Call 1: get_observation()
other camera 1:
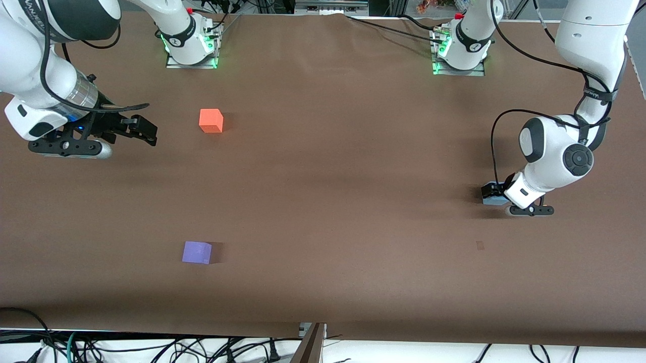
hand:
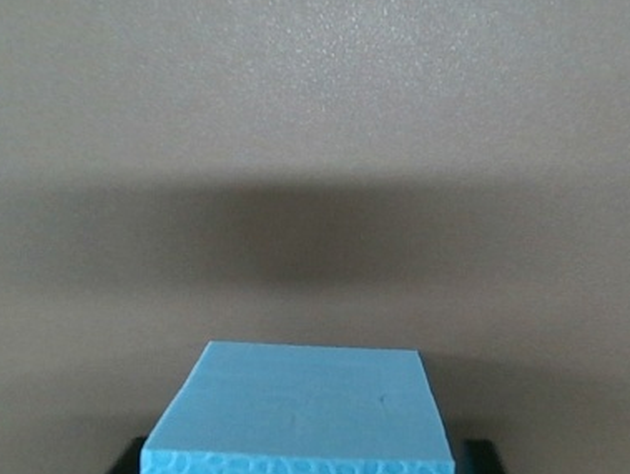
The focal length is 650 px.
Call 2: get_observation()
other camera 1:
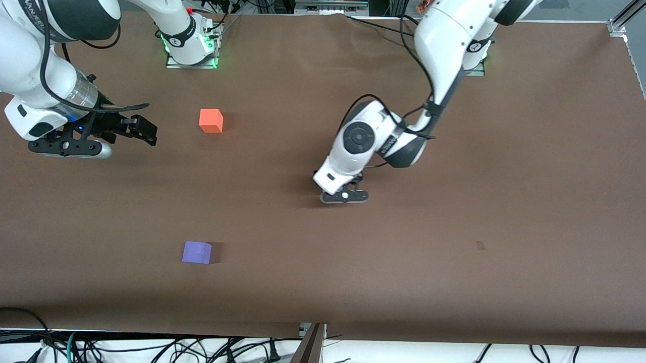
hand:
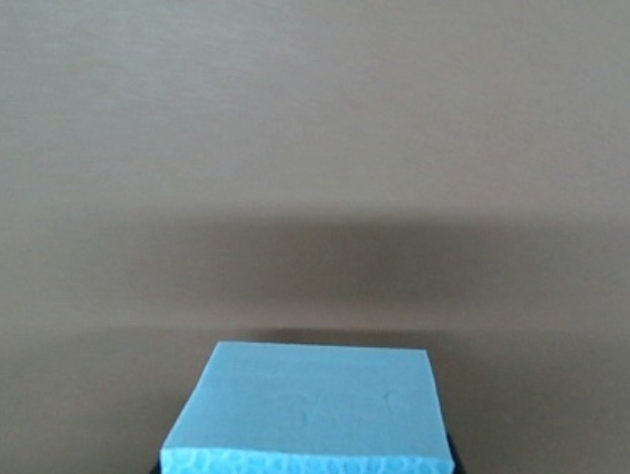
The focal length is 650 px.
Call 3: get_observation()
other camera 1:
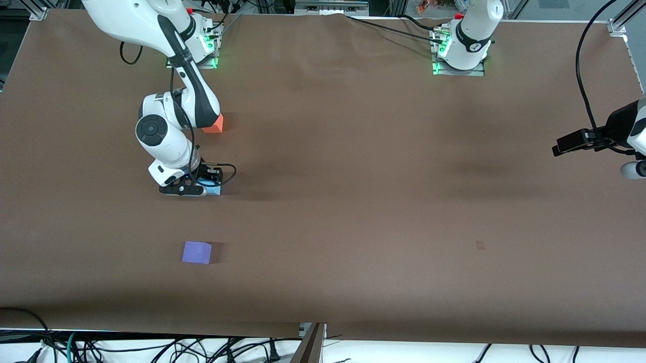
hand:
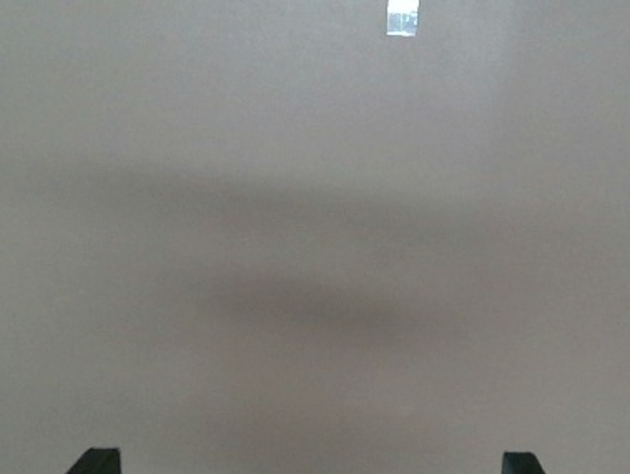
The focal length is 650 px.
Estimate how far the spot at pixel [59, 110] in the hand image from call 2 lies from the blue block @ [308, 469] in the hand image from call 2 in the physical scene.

14.3 cm.

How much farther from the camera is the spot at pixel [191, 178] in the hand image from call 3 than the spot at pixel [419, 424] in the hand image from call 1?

41.0 cm.

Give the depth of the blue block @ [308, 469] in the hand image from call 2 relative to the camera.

13.2 cm.

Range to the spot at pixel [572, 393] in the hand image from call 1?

18.3 cm.

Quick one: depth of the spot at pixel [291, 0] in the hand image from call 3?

51.3 cm.

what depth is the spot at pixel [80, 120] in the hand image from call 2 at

21.1 cm.

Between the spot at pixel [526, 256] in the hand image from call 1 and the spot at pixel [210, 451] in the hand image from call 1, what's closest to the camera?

The spot at pixel [210, 451] in the hand image from call 1.

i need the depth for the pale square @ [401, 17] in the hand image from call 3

51.2 cm.

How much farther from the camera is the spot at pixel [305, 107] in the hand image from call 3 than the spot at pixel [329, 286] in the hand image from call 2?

31.2 cm.

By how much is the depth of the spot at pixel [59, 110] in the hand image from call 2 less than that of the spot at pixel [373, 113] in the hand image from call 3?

32.3 cm.

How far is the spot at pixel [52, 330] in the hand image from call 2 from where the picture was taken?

22.4 cm.

